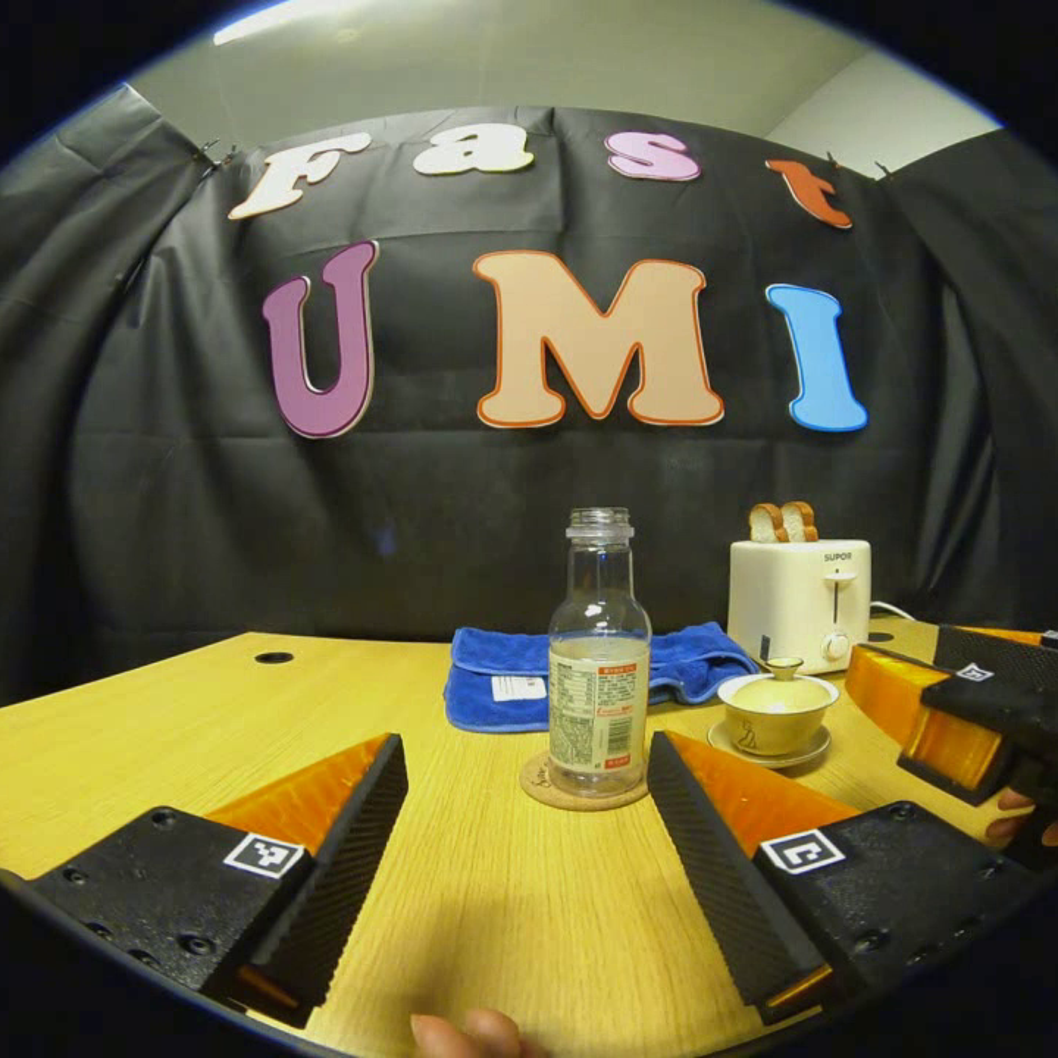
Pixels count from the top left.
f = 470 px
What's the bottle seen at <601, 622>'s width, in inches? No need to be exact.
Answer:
2 in.
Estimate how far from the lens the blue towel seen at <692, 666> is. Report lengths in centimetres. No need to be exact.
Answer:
40 cm.
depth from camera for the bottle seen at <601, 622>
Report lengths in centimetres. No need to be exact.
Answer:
25 cm.
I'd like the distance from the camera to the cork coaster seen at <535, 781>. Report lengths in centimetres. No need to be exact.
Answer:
27 cm.
